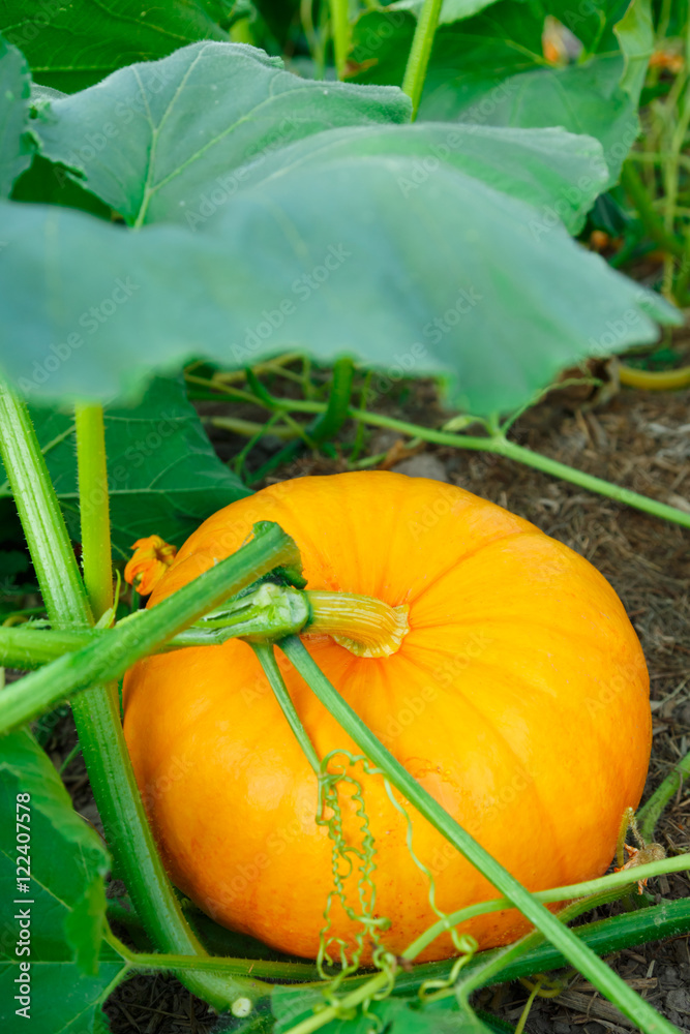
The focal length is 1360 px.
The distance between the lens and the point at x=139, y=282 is 48.9 centimetres.
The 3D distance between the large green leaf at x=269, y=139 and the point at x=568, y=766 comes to 34.8 centimetres.
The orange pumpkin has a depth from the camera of 68.7 centimetres.
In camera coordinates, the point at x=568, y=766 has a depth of 68.3 centimetres.
